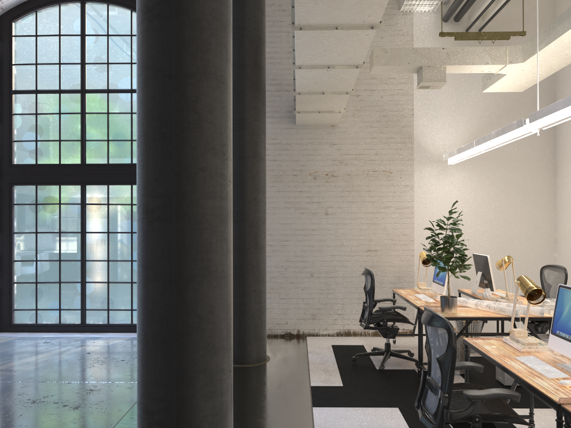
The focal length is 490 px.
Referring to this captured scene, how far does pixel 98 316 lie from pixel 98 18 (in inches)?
176

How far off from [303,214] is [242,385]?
2.82 m

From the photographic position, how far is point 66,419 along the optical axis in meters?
4.06

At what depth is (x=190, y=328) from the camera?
253 cm

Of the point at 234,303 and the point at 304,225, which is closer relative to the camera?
the point at 234,303

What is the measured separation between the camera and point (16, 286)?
7.44 m

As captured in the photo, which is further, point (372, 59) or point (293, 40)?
point (372, 59)

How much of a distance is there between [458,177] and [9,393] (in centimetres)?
599

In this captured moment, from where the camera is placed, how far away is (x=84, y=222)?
7400 millimetres

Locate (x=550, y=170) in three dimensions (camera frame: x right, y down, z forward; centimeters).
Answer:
(372, -71, 695)

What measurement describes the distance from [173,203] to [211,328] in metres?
0.68

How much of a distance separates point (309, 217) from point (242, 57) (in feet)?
7.99

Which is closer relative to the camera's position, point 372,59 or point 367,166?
point 372,59

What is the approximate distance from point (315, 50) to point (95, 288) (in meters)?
5.19

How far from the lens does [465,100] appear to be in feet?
22.9

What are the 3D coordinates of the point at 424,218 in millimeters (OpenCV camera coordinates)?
(1957, -41, 6985)

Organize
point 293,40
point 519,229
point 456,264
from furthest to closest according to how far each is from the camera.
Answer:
point 519,229, point 456,264, point 293,40

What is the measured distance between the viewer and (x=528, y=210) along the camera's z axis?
6952 millimetres

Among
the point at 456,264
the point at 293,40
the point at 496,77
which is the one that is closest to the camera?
the point at 293,40

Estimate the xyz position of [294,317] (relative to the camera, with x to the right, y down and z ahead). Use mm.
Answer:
(131, 1360, 7020)

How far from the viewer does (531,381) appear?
8.96 feet

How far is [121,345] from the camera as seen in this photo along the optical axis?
6.56 m

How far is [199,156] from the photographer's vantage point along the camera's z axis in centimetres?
256
